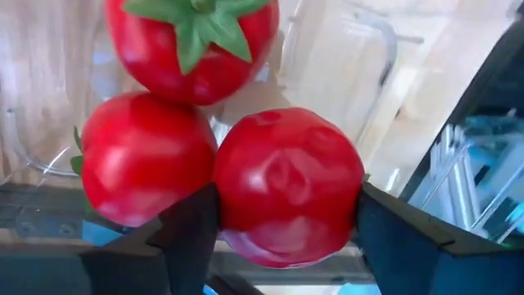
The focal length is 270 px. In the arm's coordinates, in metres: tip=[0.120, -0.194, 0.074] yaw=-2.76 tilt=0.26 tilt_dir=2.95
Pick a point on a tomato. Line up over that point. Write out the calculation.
Tomato: at (288, 184)
Where the gripper would land: (288, 195)
Offset right in the image ≈ -0.006 m
Offset up in the image ≈ 0.017 m
Image right, in the arm's axes = (cos(yaw), sin(yaw)) = (cos(-2.76), sin(-2.76)) = (-0.928, -0.372)
Image up, in the arm's axes = (-sin(yaw), cos(yaw)) = (0.372, -0.928)
Move = offset right * image right + offset up * image up = -0.006 * (-0.928, -0.372) + 0.017 * (0.372, -0.928) = (0.012, -0.014) m
Goal = tip + move = (0.120, -0.194) + (0.012, -0.014) = (0.132, -0.208) m
Distance to move = sqrt(0.012^2 + (-0.014)^2) = 0.018 m
Lined up to begin with (within 0.02 m)? 0.018 < 0.02, so yes
